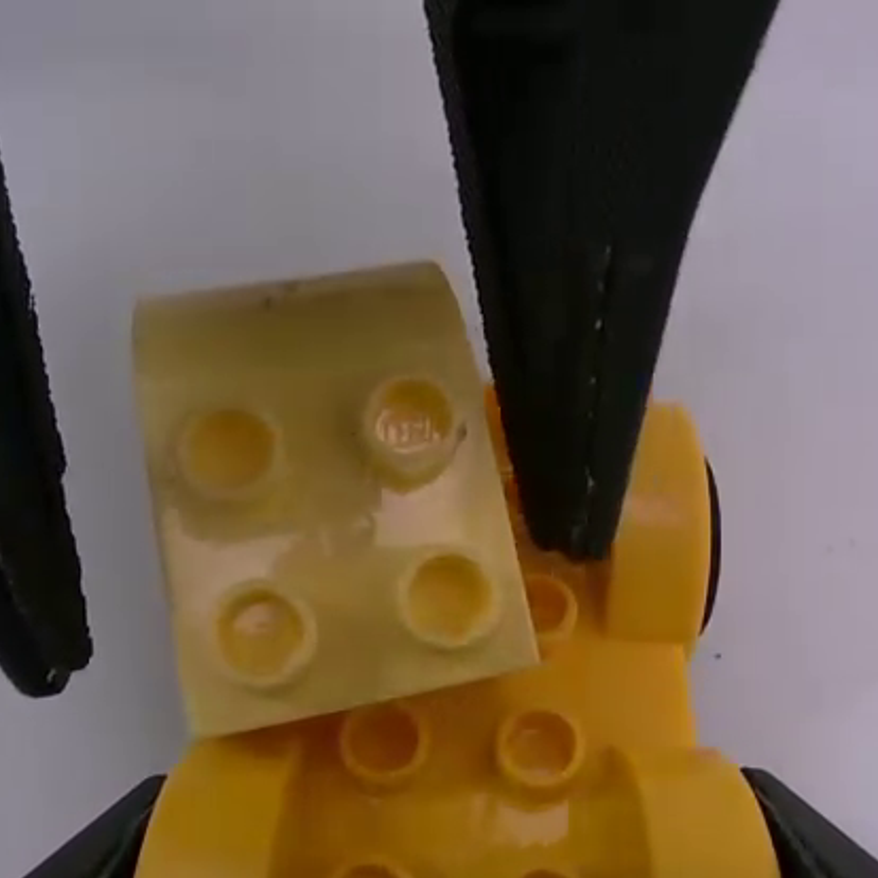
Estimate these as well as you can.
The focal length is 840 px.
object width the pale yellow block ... 1.3 in
